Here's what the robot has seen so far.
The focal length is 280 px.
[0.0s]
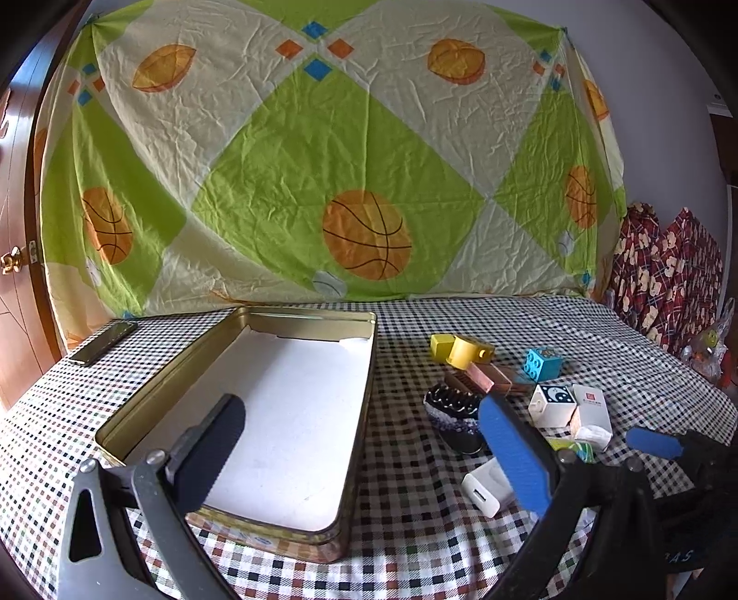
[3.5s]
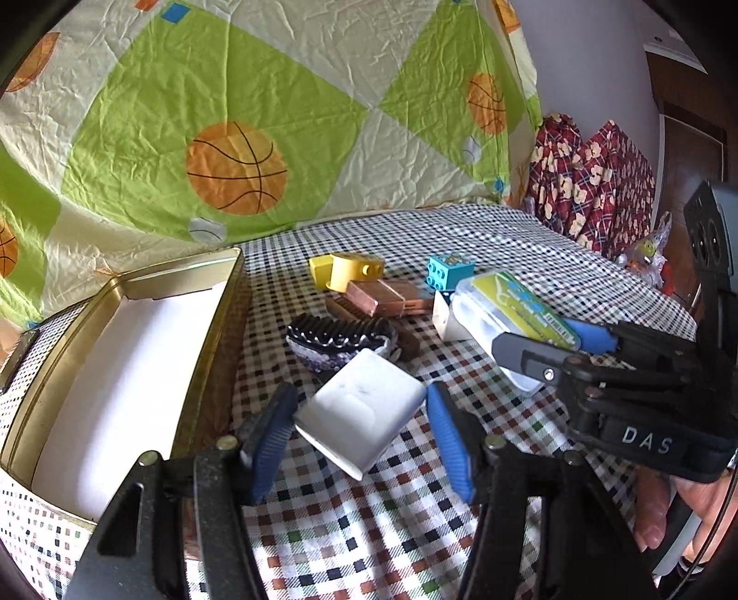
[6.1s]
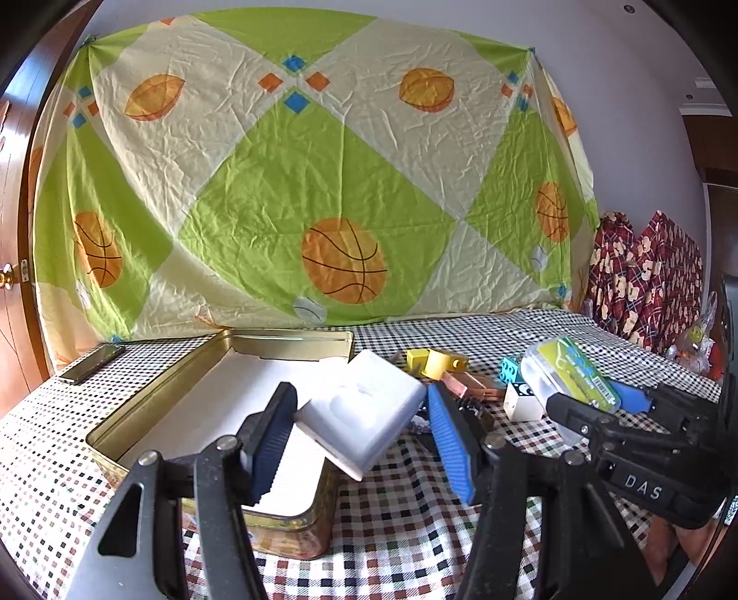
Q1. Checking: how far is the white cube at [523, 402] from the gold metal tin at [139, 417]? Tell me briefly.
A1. I'd say 37.5 cm.

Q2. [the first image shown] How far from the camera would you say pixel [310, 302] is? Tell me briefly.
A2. It's about 52.3 cm away.

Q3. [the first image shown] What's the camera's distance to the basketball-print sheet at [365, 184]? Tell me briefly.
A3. Somewhere near 42.6 cm.

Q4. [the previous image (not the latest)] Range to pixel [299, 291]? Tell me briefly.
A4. Estimated at 29.9 cm.

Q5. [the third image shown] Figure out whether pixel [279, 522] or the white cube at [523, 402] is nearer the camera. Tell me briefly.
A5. Closer: pixel [279, 522]

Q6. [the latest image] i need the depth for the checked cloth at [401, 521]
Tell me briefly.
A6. About 15.0 cm.

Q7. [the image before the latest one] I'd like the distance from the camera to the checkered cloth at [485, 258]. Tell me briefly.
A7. Maybe 36.0 cm.

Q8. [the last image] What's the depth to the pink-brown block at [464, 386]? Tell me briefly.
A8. That's 25.6 cm.

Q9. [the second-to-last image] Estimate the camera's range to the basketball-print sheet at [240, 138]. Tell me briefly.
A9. 32.5 cm or so.

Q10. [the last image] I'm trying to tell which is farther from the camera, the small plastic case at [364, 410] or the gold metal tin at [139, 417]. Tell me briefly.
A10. The gold metal tin, I'd say.

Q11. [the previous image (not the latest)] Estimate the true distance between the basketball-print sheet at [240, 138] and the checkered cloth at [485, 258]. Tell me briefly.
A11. Roughly 39.3 cm in a straight line.

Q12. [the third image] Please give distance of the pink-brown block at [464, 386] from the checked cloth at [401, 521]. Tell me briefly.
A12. Approximately 14.6 cm.

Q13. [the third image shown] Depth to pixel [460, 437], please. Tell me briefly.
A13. Roughly 7.6 cm from the viewpoint.

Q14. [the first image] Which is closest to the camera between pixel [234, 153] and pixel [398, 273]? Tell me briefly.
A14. The nearer one is pixel [234, 153].

